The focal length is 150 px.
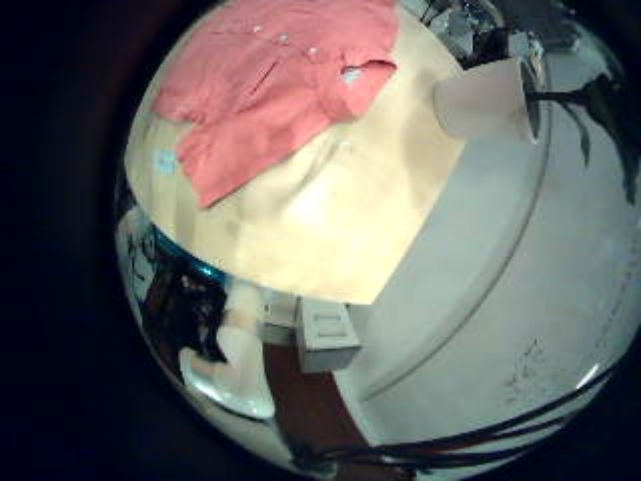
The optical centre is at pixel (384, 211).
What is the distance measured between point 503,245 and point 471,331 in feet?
1.388

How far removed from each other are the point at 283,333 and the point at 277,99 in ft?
6.186

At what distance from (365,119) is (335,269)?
1.083ft

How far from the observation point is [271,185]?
220 mm

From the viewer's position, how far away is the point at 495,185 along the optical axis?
2.192ft

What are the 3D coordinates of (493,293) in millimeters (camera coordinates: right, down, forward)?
(476, 358, 514)

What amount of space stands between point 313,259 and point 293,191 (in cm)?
15.1

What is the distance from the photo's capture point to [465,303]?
0.587 m

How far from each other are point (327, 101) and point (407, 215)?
297 millimetres

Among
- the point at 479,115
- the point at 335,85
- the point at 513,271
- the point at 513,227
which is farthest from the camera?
the point at 513,227

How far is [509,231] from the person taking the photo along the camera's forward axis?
56.2cm

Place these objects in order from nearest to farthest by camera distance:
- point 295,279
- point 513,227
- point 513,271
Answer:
1. point 295,279
2. point 513,271
3. point 513,227

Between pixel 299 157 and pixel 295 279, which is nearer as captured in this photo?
pixel 299 157

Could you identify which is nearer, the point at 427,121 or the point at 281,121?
the point at 281,121

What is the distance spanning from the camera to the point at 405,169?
330 millimetres

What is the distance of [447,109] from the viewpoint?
27.7 cm

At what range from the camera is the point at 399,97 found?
267 millimetres

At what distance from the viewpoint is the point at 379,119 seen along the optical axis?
10.53 inches

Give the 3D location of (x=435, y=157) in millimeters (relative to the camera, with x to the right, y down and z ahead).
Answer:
(128, -138, 357)

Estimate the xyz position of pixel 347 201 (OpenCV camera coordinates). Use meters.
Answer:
(-0.075, -0.021, 0.294)

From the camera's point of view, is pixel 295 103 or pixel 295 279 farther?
pixel 295 279

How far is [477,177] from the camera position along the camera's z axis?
75.6 centimetres

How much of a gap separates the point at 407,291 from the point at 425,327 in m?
0.234
